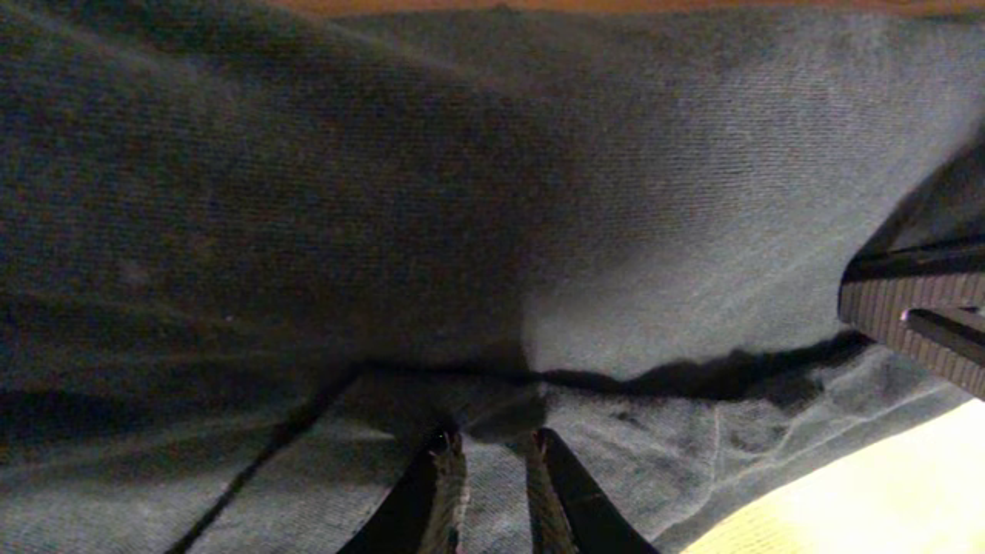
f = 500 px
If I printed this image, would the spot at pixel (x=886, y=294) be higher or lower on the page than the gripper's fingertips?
higher
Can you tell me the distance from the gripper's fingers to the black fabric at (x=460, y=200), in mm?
about 50 millimeters
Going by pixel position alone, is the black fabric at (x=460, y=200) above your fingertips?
yes
